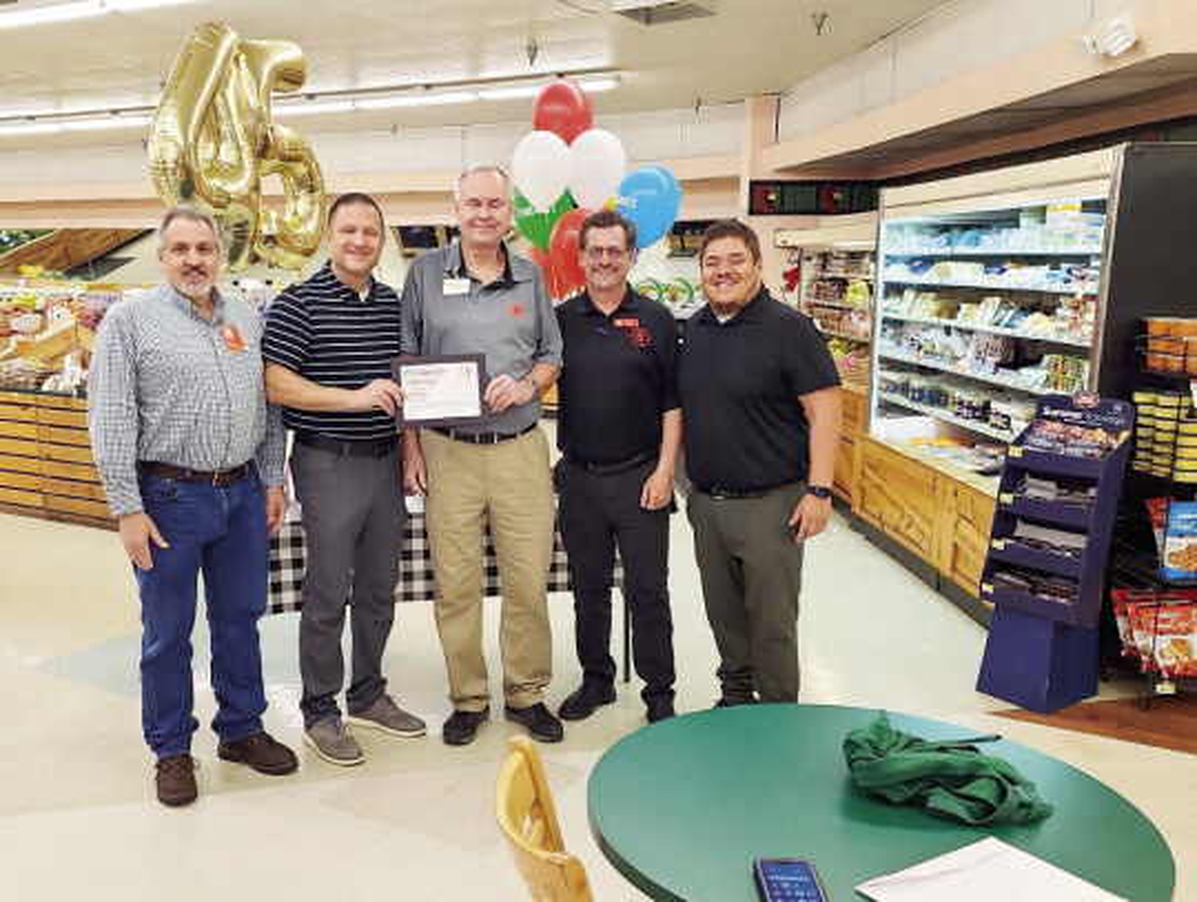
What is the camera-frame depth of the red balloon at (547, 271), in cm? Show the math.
Edge pixels: (530, 243), (562, 300)
Actual size across the line of sight ≈ 41.9 cm
Apparent size = √((562 - 530)² + (300 - 243)²) = 65 px
Focal length ≈ 970 px
Distance from the camera = focal length · actual size / apparent size = 970 · 41.9 / 65 = 625.3 cm
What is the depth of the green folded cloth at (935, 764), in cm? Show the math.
Edge pixels: (845, 763), (1052, 806)
Actual size across the line of sight ≈ 36.0 cm
Apparent size = √((1052 - 845)² + (806 - 763)²) = 211 px
Distance from the camera = focal length · actual size / apparent size = 970 · 36.0 / 211 = 165.5 cm
